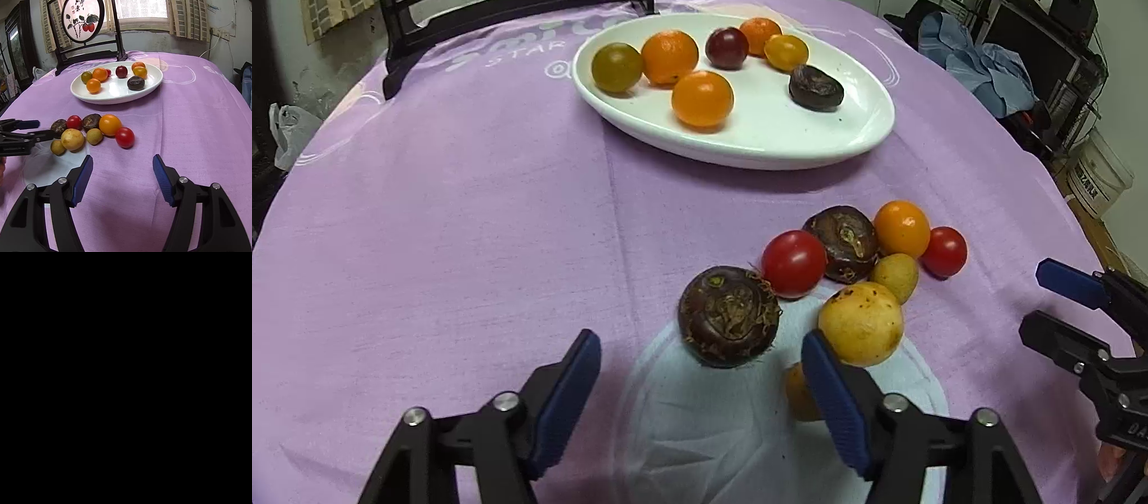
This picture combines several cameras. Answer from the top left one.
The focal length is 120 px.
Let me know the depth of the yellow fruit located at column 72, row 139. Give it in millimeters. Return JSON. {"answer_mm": 170}
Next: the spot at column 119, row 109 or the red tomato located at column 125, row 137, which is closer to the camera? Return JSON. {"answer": "red tomato located at column 125, row 137"}
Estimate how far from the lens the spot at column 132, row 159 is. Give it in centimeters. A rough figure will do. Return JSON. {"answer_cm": 17}
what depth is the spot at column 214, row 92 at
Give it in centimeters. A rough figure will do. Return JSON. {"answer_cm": 25}
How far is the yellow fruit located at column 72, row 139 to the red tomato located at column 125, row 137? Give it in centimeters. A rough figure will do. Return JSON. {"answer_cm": 8}
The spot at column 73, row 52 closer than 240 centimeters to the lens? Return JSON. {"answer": true}
